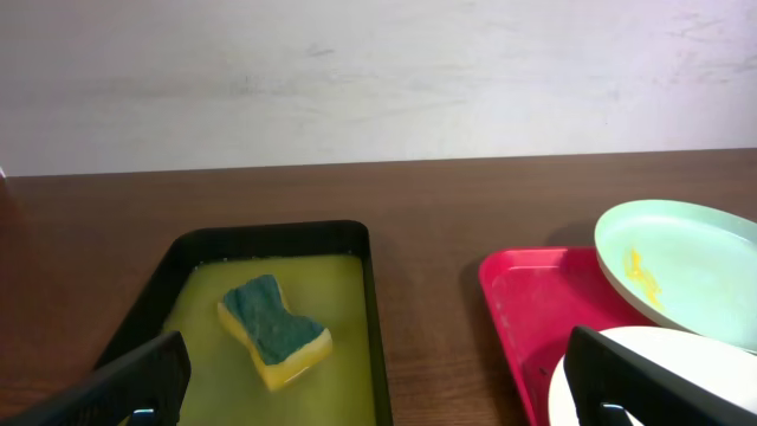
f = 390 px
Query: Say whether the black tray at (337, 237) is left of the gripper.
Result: yes
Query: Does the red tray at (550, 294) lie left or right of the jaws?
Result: right
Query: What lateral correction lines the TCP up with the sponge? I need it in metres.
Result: left: 0.067m
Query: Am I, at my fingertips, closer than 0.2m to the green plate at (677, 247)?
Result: no
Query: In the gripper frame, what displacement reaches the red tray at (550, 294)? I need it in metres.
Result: right: 0.156m, down: 0.147m, forward: 0.211m
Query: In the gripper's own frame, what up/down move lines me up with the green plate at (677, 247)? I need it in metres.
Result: down: 0.125m
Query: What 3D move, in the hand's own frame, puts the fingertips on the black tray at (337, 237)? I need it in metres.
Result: left: 0.043m, down: 0.122m, forward: 0.273m
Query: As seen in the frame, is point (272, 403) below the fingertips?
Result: yes
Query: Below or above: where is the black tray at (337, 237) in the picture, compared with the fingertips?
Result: above
